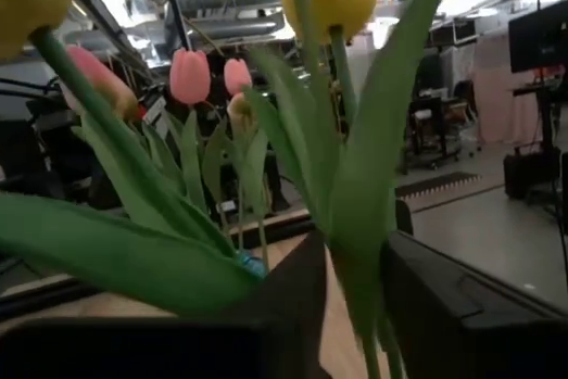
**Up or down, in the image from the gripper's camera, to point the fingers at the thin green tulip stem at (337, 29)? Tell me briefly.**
Up, in the image.

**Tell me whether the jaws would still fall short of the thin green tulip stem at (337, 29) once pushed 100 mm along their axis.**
No.

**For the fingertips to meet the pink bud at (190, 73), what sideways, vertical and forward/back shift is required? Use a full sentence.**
Travel 126 mm to the left, 39 mm up and 223 mm forward.

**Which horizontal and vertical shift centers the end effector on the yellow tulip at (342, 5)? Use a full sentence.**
3 mm to the left and 73 mm up should do it.

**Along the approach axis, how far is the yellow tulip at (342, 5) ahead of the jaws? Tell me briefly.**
Around 55 mm to go.

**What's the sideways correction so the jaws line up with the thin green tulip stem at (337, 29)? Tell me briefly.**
Around 5 mm to the left.

